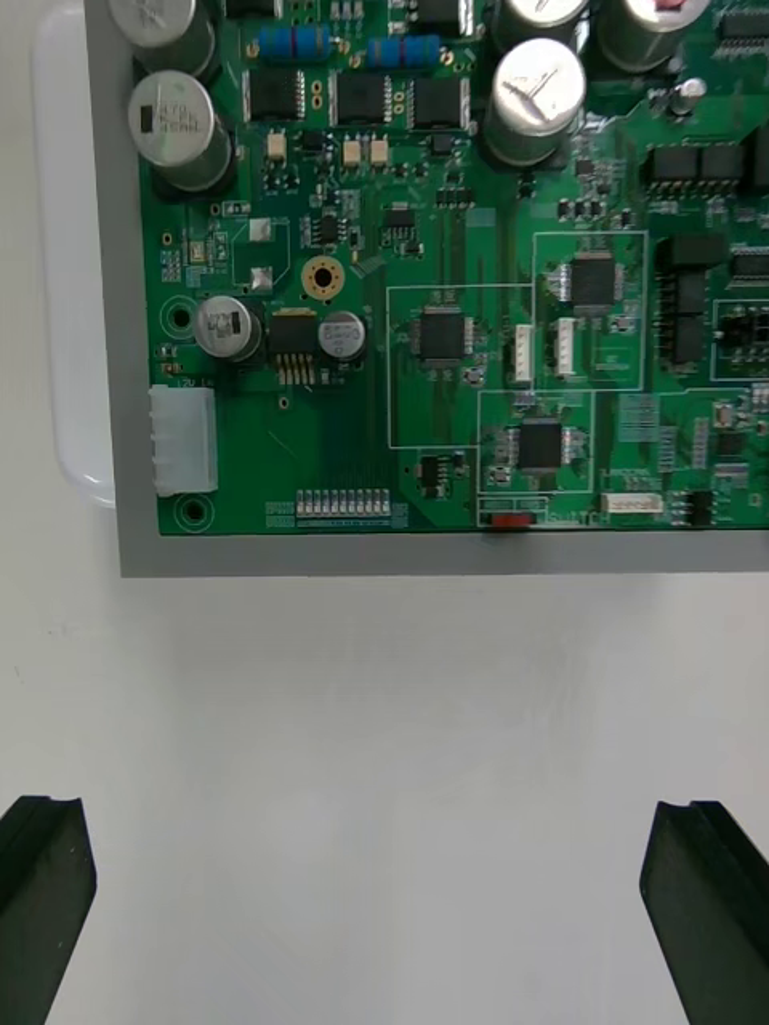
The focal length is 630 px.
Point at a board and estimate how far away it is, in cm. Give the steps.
Pixel: (561, 340)
Endpoints: (452, 39), (457, 530)
Span in the image = sqrt((457 - 452)^2 + (530 - 39)^2) = 491 px
True span ≈ 10.6 cm
Distance = focal length * true span / span in the image = 630 * 10.6 / 491 = 13.6 cm
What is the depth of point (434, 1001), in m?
0.30
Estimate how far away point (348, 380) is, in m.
0.14
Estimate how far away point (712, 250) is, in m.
0.13
